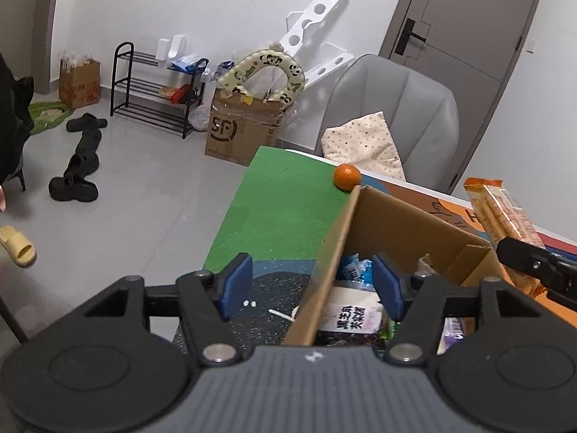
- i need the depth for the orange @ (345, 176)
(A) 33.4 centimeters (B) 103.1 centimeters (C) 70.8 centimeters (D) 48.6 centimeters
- D
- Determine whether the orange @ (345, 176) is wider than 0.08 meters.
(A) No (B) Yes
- A
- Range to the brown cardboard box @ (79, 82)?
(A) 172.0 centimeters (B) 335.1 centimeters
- A
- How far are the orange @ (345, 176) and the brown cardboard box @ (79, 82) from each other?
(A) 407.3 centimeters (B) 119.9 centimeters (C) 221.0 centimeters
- C
